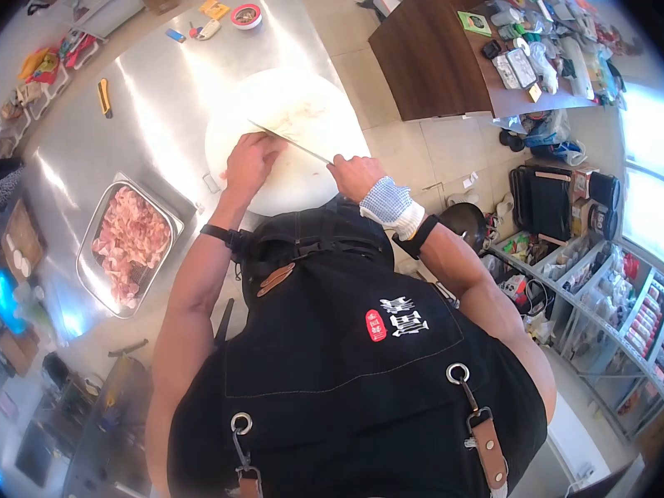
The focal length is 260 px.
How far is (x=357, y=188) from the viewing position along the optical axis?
454 mm

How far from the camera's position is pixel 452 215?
1558 mm

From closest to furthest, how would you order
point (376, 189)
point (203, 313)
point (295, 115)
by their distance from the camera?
point (203, 313), point (376, 189), point (295, 115)

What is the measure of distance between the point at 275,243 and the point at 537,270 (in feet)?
5.726

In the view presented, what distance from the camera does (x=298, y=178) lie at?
1.938ft

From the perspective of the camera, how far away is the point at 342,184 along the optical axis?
0.473 m

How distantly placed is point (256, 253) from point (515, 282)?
60.07 inches

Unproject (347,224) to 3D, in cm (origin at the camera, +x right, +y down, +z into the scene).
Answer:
(3.1, -4.8, 50.0)

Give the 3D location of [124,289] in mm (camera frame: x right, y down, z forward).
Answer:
(-602, 109, 552)

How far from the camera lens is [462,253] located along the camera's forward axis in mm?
408

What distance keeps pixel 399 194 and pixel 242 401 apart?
397 millimetres

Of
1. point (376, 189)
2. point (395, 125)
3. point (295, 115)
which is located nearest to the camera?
point (376, 189)

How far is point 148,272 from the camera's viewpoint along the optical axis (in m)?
0.600

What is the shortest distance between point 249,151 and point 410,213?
12.68 inches

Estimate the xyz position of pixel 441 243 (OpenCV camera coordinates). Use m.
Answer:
(0.191, -0.011, 0.417)

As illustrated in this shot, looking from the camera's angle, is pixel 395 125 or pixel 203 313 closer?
pixel 203 313

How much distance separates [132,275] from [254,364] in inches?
24.39

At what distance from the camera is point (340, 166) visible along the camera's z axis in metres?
0.459

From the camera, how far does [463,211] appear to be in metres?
1.548

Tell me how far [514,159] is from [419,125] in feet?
2.852

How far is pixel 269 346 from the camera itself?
0.808 ft
